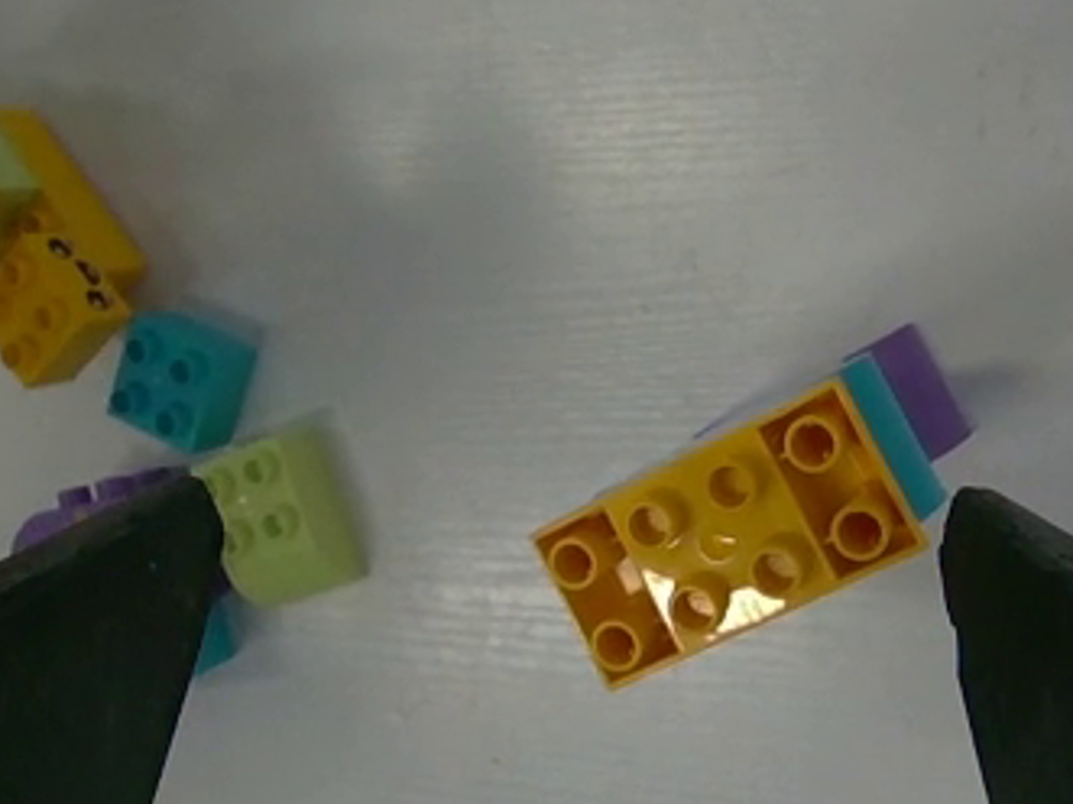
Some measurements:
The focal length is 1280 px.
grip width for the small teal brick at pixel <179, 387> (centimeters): 4
